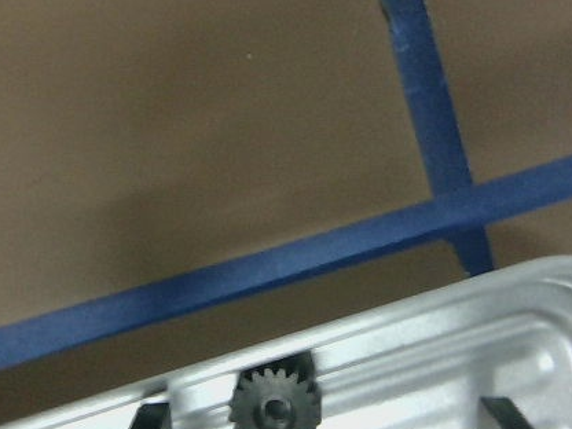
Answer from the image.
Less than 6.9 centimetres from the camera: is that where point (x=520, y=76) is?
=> nope
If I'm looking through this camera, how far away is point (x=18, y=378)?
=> 16.2 centimetres
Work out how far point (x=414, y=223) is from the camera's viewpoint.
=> 15.6 centimetres
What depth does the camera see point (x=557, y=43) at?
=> 15.1 centimetres
